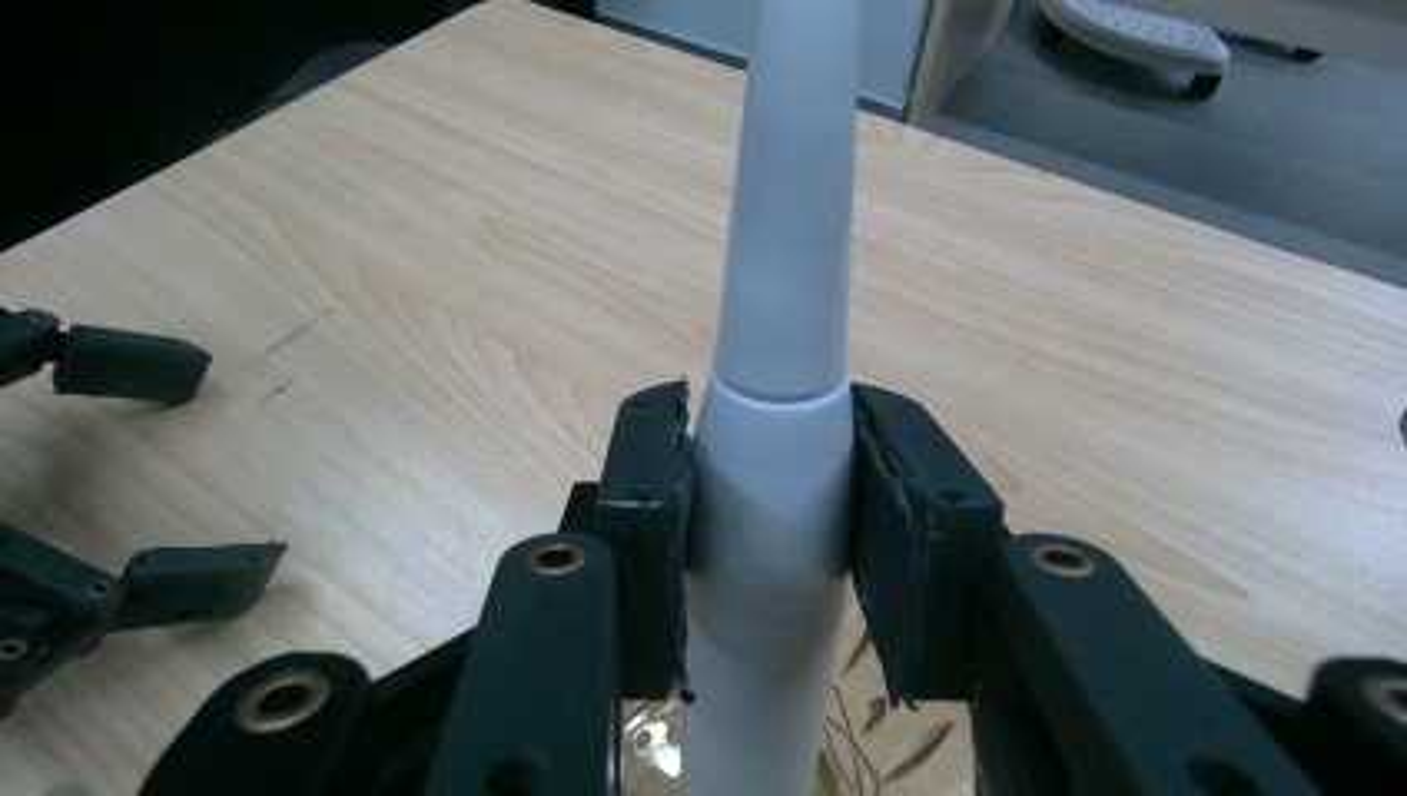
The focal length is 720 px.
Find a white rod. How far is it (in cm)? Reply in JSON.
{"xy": [781, 283], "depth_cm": 8.2}
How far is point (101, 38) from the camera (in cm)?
109.3
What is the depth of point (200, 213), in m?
0.34
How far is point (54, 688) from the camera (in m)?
0.20
